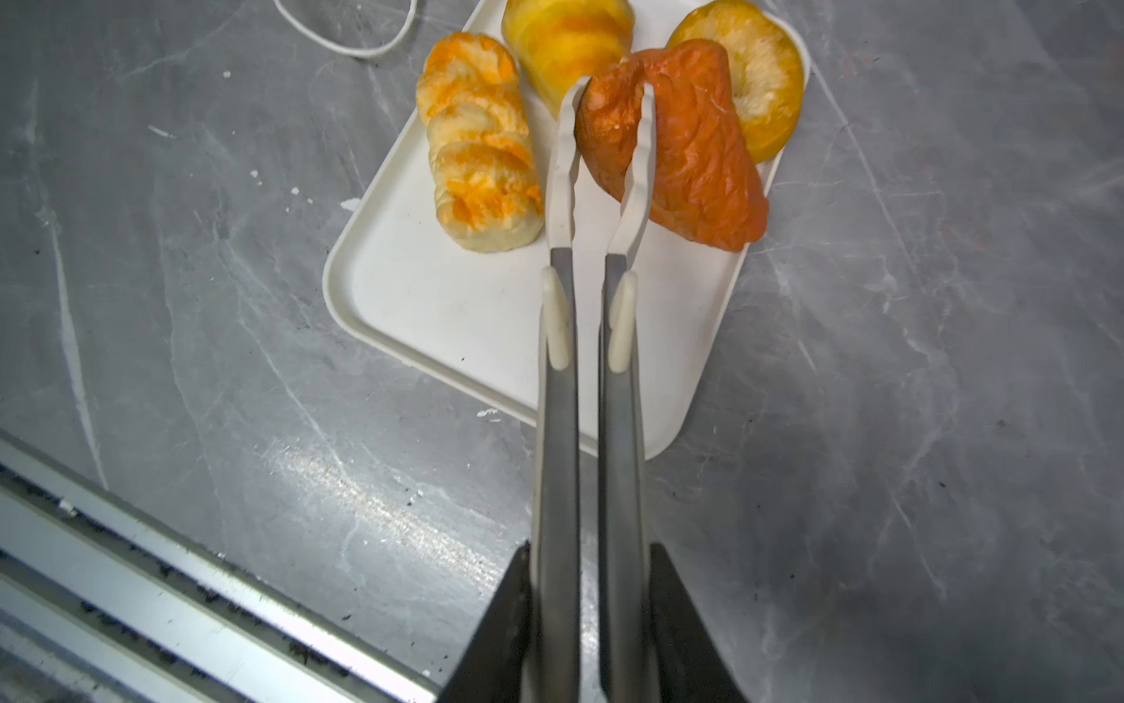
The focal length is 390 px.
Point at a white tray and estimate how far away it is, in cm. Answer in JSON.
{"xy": [439, 303], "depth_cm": 23.5}
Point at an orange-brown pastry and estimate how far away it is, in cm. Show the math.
Position in the image: (470, 101)
Endpoints: (429, 151), (528, 132)
Apparent size = √((528 - 429)² + (151 - 132)²) = 101 px
True size ≈ 5.5 cm
Distance = focal length × true size / apparent size = 390 × 5.5 / 101 = 21.2 cm
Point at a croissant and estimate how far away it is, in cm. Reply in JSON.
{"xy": [568, 37], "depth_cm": 22.6}
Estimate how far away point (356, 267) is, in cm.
23.4
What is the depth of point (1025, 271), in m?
0.273
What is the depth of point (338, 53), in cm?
26.3
